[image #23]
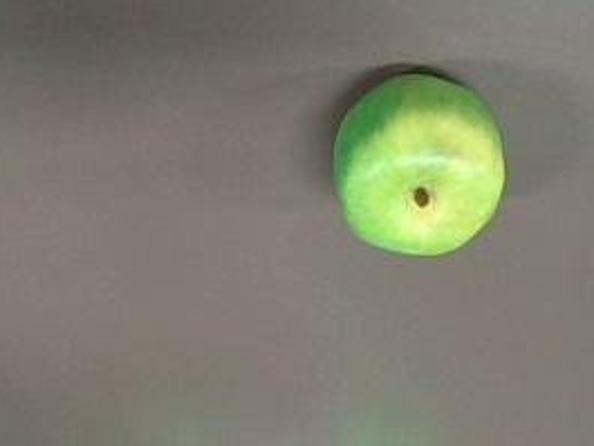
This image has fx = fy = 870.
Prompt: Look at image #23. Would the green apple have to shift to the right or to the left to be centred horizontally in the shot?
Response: left

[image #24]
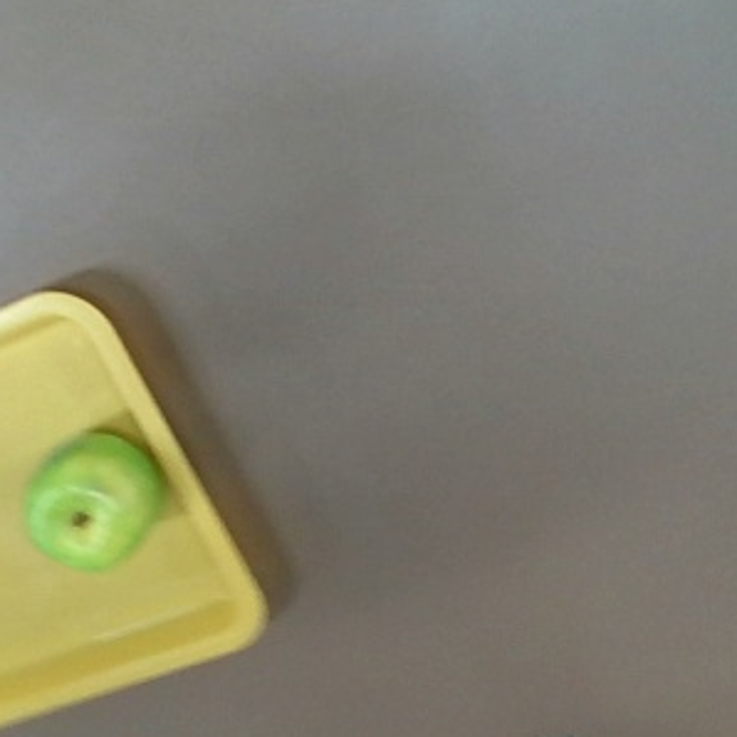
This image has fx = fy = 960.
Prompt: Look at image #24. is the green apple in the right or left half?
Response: left

